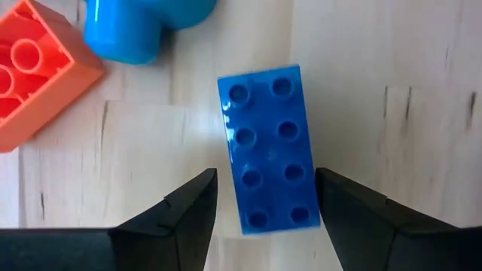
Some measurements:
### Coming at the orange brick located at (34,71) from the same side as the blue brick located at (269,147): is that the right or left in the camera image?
Right.

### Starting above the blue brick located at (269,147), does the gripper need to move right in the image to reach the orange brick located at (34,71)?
No.

